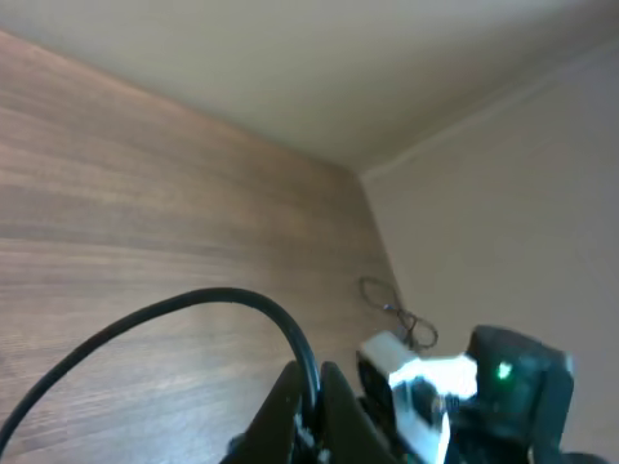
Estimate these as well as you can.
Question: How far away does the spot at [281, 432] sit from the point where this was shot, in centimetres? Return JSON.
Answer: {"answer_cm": 6.2}

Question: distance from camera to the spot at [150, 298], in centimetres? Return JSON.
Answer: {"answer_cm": 43.4}

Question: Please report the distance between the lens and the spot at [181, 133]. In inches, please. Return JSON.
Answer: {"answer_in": 22.8}

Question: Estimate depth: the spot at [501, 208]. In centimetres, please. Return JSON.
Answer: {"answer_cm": 85.6}

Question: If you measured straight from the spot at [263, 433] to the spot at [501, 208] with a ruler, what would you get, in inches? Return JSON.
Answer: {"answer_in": 35.2}

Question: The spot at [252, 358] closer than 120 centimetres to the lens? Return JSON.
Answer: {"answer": true}

